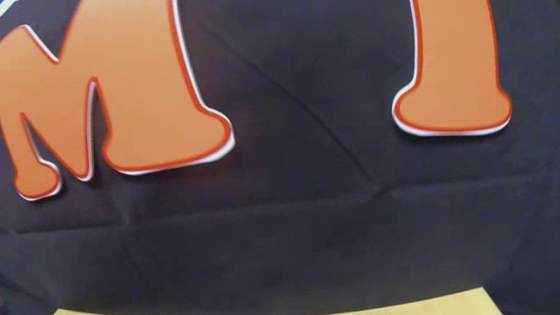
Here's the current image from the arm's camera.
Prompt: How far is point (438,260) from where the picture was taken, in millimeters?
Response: It's about 368 millimeters away.

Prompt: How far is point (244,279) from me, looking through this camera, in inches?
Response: It's about 15.0 inches away.

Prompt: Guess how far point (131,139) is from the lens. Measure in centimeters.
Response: Somewhere near 26.2 centimeters.

